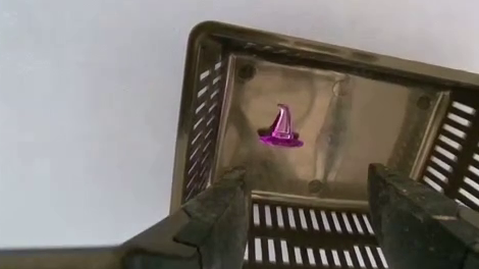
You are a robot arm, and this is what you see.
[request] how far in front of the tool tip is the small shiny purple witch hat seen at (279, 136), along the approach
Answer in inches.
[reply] About 2.8 in.
